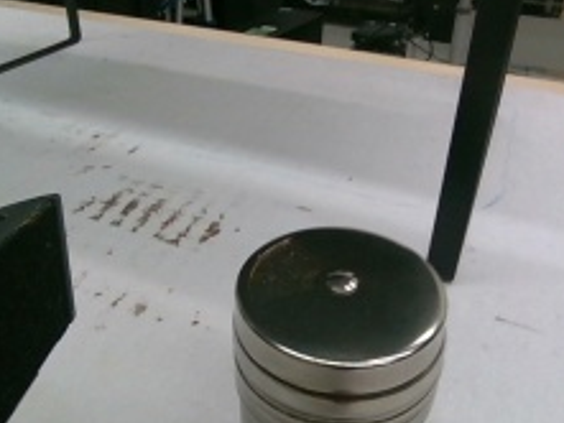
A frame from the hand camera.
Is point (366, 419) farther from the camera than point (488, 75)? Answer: nope
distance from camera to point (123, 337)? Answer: 20.0 cm
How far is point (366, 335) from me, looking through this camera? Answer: 9.7 cm
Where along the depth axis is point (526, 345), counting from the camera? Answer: 20.1 cm
